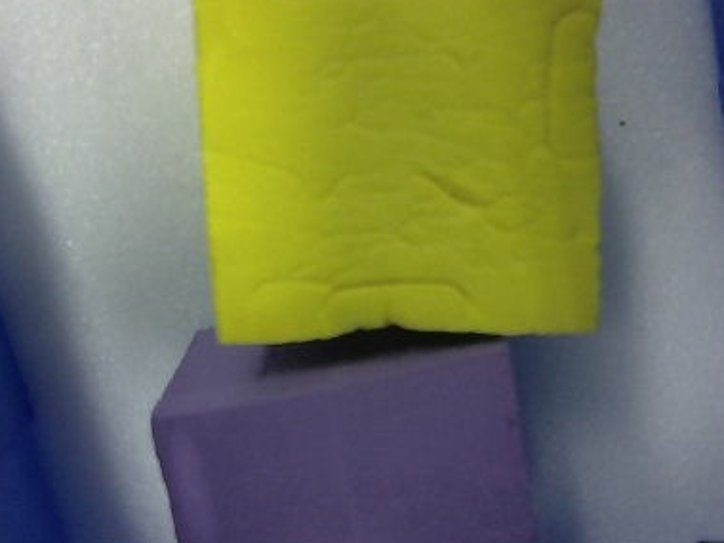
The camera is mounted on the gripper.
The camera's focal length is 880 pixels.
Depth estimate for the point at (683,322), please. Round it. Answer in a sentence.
The camera is separated from the point at (683,322) by 20cm.
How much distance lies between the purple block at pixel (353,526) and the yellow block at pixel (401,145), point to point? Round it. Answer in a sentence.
The 3D distance between the purple block at pixel (353,526) and the yellow block at pixel (401,145) comes to 6cm.
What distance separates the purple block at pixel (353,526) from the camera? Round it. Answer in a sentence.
In camera coordinates, the purple block at pixel (353,526) has a depth of 14cm.
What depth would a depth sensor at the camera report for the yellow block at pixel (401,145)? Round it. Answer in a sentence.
In this image, the depth of the yellow block at pixel (401,145) is roughly 13cm.
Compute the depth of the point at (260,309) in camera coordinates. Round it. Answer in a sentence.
The point at (260,309) sits 13cm from the camera.
